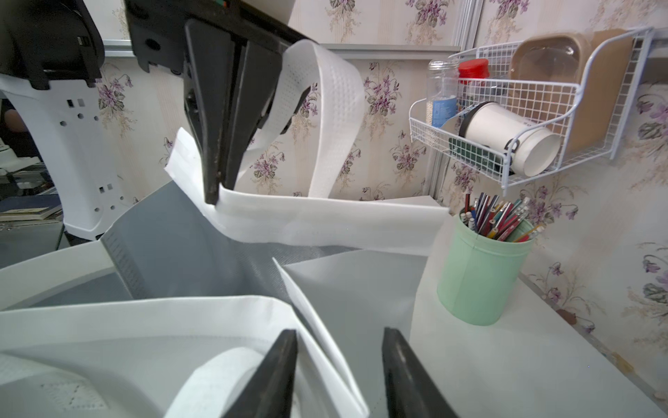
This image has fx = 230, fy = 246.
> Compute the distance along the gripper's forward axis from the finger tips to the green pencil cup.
20.8 cm
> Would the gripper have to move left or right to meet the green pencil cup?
Right
